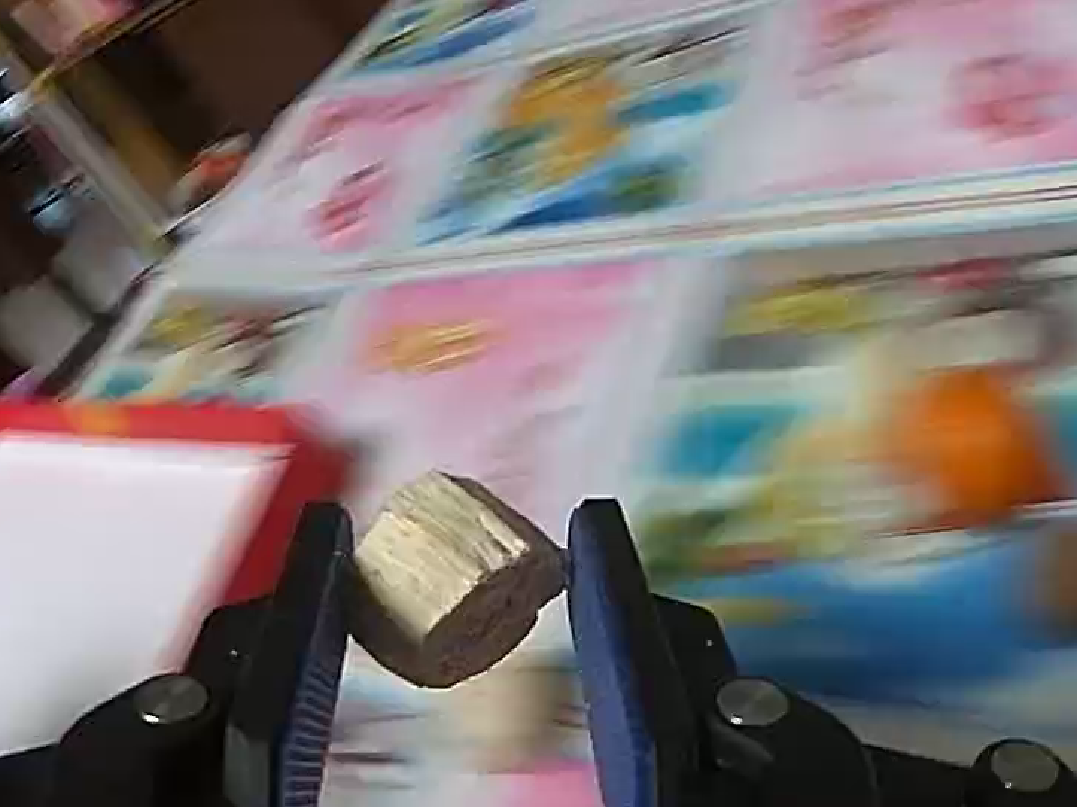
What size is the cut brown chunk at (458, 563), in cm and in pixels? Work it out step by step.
True size ≈ 2.6 cm
Opposite edges: (382, 664), (505, 502)
Size in pixels = sqrt((505 - 382)^2 + (664 - 502)^2) = 203 px
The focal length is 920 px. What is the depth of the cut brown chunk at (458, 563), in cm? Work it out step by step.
Depth = focal length * true size / size in pixels = 920 * 2.6 / 203 = 11.8 cm
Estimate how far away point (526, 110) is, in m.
0.399
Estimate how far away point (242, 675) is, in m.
0.085
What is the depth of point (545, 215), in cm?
33.0
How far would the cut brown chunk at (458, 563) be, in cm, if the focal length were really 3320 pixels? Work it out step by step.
Depth = focal length * true size / size in pixels = 3320 * 2.6 / 203 = 42.5 cm
